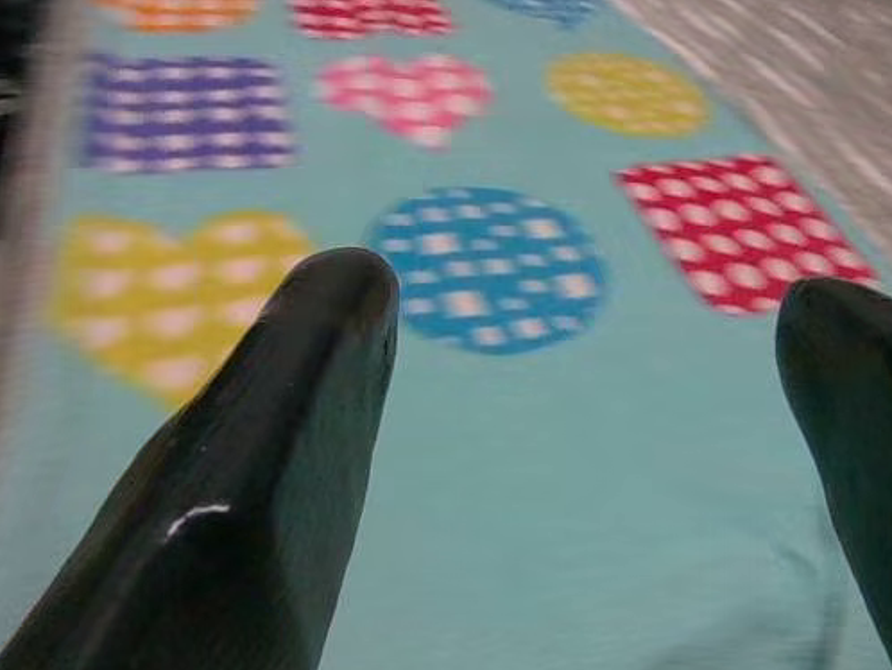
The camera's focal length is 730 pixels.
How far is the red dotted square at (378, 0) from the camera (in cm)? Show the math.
Actual span ≈ 13.2 cm
Edge pixels: (289, 0), (439, 0)
Span in pixels = 439 − 289 = 150 px
Distance from the camera = focal length × actual span / span in pixels = 730 × 13.2 / 150 = 64.2 cm
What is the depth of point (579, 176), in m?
0.489
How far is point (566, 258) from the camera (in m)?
0.420
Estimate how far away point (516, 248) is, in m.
0.419
